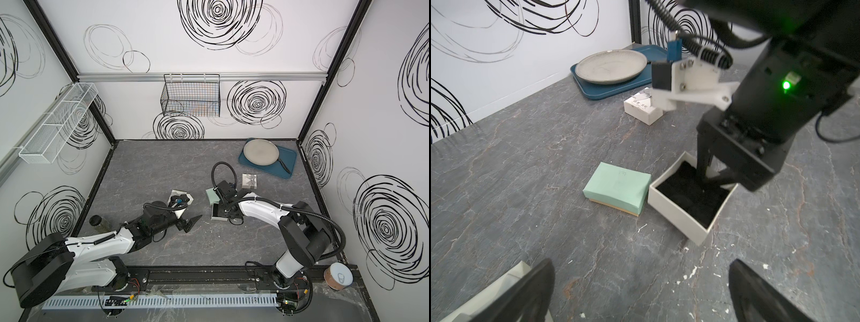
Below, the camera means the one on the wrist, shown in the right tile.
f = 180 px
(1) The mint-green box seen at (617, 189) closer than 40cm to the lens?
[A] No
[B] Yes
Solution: B
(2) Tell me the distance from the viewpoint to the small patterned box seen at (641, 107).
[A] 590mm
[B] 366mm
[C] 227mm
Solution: B
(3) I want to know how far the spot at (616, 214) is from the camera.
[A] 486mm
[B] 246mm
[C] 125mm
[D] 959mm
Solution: B
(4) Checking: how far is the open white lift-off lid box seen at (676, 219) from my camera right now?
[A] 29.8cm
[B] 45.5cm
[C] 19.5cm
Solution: C
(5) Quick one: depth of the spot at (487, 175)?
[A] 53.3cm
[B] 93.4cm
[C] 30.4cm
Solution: C
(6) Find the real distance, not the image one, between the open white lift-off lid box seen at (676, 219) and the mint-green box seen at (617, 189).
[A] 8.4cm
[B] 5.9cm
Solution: A
